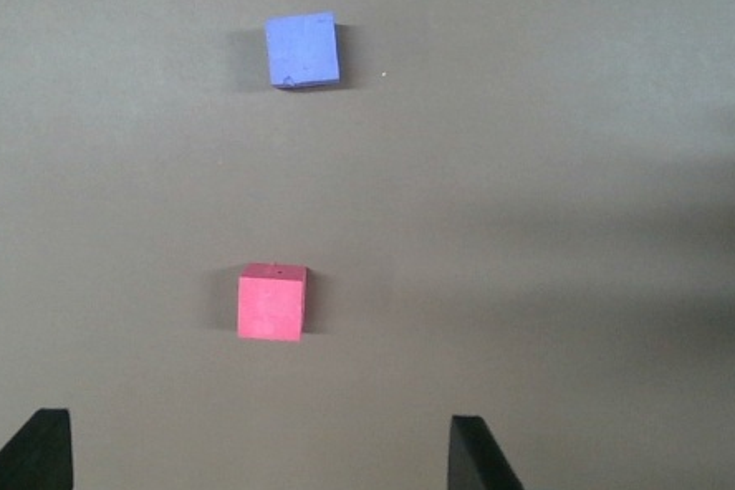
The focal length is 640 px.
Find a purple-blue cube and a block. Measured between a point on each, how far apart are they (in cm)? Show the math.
Purple-blue cube: at (302, 40), depth ≈ 56.6 cm
Block: at (272, 288), depth ≈ 59.7 cm
Difference across the image ≈ 22.4 cm
Depth difference = 59.7 - 56.6 = 3.1 cm
Total distance = √(difference across the image² + depth difference²) = √(22.4² + 3.1²) = 22.6 cm
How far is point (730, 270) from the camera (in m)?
0.631
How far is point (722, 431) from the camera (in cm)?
65.3
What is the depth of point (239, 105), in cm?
63.6
